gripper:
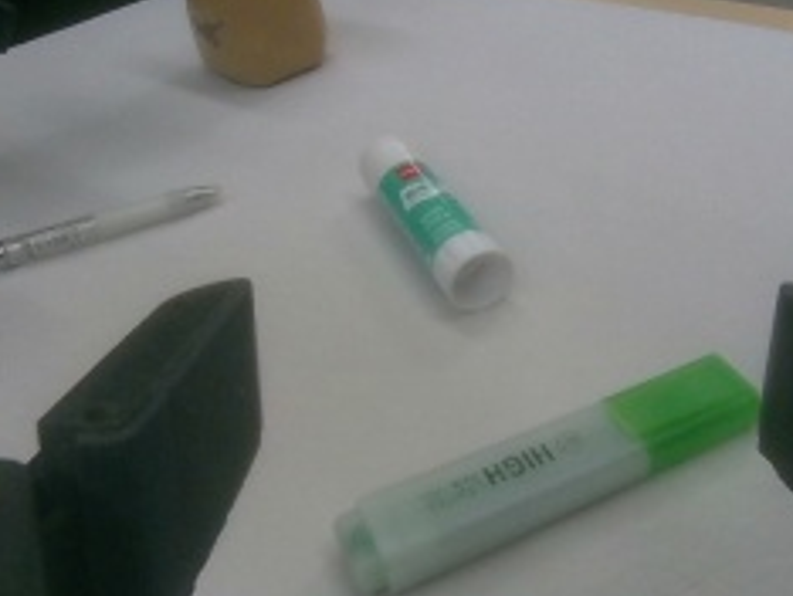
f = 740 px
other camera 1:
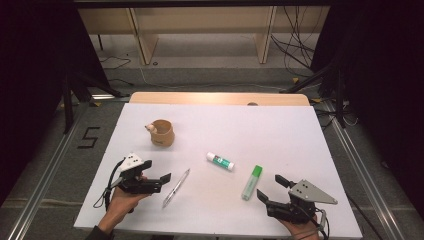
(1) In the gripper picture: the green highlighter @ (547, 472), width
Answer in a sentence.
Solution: It measures about 2.4 cm.
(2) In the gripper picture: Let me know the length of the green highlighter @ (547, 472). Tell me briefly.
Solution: Around 12.1 cm, longest side.
